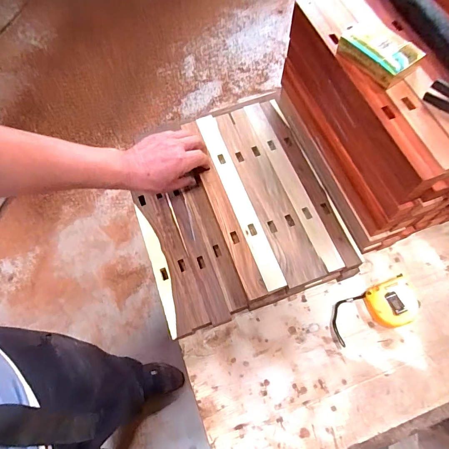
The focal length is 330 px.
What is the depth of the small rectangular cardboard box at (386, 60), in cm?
41.7
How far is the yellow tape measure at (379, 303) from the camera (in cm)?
49.5
